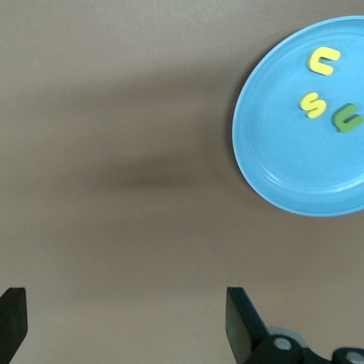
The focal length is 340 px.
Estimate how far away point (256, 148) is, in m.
0.34
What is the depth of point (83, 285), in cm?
43.4
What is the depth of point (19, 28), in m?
0.33
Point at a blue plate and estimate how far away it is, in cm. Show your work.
Location: (303, 172)
Edge pixels: (328, 19), (328, 215)
Span in the image = 215 - 19 = 196 px
True span ≈ 19.3 cm
Distance = focal length × true span / span in the image = 340 × 19.3 / 196 = 33.5 cm
